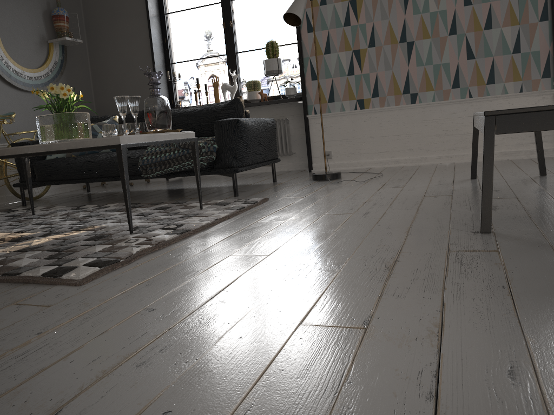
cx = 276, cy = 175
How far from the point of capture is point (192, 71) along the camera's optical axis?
40183 mm

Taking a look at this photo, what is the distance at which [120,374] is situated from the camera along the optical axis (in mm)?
962

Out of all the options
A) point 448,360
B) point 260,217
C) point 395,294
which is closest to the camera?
point 448,360

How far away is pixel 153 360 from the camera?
1016 mm

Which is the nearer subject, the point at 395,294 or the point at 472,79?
the point at 395,294

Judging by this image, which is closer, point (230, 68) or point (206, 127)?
point (206, 127)

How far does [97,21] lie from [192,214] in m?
4.07

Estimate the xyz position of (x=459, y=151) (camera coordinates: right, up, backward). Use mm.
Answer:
(1733, 221, -4543)

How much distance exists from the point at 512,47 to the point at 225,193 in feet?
9.41

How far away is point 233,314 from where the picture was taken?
1.23 metres

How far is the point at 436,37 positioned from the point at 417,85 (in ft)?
1.55

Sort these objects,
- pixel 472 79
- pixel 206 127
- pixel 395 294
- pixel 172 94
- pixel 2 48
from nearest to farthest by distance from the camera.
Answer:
pixel 395 294, pixel 206 127, pixel 472 79, pixel 2 48, pixel 172 94

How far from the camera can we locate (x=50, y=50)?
17.6ft

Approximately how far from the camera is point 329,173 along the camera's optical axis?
4139 millimetres

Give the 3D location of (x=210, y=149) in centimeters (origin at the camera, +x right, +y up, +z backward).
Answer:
(-50, 19, -358)

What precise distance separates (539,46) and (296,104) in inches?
94.9

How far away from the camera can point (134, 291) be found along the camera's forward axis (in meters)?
1.50

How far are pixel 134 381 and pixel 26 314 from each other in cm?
64

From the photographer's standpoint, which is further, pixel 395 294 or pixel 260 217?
pixel 260 217

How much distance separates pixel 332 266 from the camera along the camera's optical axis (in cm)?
156

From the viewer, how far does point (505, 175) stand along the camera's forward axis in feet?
10.9

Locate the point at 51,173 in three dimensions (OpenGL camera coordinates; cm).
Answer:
(-194, 1, -411)

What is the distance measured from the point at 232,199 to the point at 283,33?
35.3 meters
